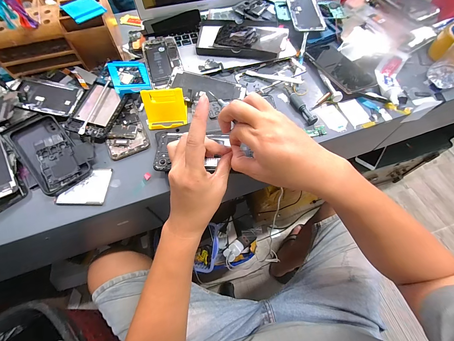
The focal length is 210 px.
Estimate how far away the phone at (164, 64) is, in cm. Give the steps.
Edges: (153, 38), (167, 85)
True size parallel to the image plane ≈ 10.3 cm
Size in the image = √((167 − 153)² + (85 − 38)²) = 49 px
Distance = focal length × true size / size in the image = 210 × 10.3 / 49 = 44.1 cm
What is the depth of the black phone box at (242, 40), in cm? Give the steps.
Edges: (198, 37), (285, 44)
True size parallel to the image plane ≈ 19.9 cm
Size in the image = √((285 − 198)² + (44 − 37)²) = 87 px
Distance = focal length × true size / size in the image = 210 × 19.9 / 87 = 48.0 cm
